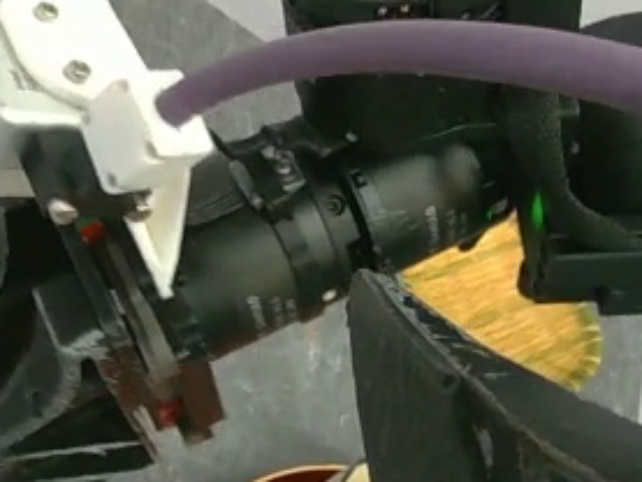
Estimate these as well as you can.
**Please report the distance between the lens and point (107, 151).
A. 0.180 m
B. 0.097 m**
A

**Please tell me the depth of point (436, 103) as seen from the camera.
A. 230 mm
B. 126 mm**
A

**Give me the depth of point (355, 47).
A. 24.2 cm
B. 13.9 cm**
B

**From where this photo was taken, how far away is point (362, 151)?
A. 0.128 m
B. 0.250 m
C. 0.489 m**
B

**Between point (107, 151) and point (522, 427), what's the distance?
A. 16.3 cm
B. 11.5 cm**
B

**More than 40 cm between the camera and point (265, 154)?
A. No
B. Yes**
A

